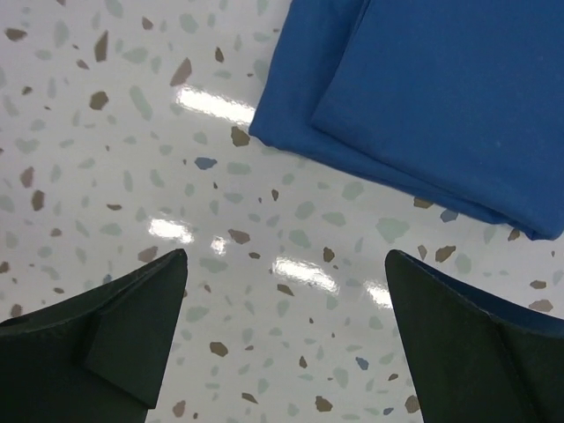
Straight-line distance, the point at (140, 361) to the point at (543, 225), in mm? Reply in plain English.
In the real scene, the point at (140, 361) and the point at (543, 225) are separated by 279 mm, point to point.
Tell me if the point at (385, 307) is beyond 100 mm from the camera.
Yep
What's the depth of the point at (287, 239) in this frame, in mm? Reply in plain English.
The camera sees the point at (287, 239) at a depth of 314 mm.
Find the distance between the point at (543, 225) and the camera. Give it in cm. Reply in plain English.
Looking through the camera, the point at (543, 225) is about 25.3 cm away.
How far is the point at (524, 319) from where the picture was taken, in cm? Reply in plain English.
The estimated depth of the point at (524, 319) from the camera is 7.5 cm.
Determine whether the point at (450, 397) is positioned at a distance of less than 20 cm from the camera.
Yep
